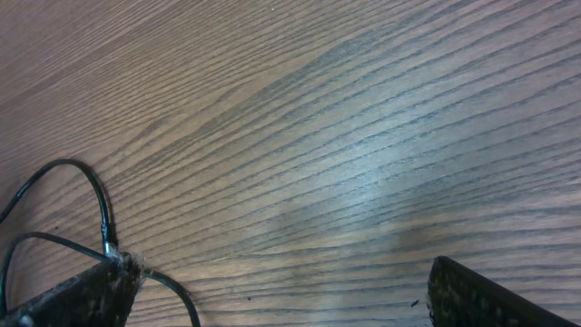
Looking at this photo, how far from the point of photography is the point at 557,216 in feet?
0.48

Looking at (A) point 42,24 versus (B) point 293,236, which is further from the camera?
(A) point 42,24

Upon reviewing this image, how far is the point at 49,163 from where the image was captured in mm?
281

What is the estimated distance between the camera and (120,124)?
25.7cm

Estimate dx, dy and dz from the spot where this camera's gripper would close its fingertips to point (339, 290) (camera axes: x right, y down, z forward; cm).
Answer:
(3.1, 4.3, 8.3)

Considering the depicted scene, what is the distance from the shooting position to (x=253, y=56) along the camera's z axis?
219mm

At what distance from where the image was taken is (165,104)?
24.2 cm

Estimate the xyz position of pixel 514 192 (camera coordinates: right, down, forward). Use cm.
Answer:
(11.9, 1.6, 15.3)

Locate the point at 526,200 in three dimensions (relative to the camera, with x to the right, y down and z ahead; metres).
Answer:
(0.123, 0.020, 0.151)

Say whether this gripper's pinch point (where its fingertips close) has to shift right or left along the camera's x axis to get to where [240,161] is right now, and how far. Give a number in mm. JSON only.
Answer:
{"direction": "left", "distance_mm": 34}

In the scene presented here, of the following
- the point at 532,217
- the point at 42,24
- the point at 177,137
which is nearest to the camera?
the point at 532,217

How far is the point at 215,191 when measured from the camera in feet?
0.71

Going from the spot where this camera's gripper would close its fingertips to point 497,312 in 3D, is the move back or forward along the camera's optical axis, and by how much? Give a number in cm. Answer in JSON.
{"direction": "back", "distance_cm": 2.8}

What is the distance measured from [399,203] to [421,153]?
0.03 metres

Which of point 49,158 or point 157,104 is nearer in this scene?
point 157,104

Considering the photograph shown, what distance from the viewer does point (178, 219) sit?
0.22 m

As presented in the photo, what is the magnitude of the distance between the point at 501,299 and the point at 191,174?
0.20m

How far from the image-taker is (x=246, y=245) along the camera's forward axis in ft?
0.66

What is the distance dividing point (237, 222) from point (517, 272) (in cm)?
16.4

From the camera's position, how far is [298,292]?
186 millimetres

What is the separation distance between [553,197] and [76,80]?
380mm

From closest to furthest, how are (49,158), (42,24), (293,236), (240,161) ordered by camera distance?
(293,236) < (240,161) < (49,158) < (42,24)

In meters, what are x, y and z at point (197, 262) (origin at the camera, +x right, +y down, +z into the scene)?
(-0.066, 0.073, 0.213)

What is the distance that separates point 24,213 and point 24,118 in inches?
3.94

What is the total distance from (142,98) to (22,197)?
171 millimetres

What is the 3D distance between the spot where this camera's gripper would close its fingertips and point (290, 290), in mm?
104
